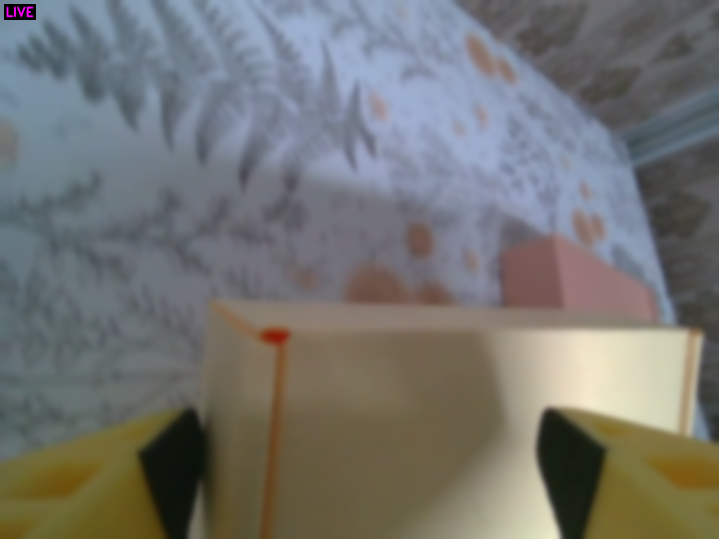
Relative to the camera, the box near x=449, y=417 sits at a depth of 3.6 in.
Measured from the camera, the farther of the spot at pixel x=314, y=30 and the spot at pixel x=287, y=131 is the spot at pixel x=314, y=30.
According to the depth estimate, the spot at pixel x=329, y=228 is 8.0 in from the camera.
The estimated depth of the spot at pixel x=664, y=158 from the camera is 24.2 in.
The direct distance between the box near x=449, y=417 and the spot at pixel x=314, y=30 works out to 8.6 in.
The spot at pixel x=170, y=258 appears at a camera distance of 6.0 in.
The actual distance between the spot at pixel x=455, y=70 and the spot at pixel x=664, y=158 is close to 18.1 in.
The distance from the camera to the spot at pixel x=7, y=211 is 4.9 in.
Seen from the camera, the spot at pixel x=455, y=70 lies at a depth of 12.9 in.
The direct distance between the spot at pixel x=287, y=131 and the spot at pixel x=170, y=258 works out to 3.3 in.
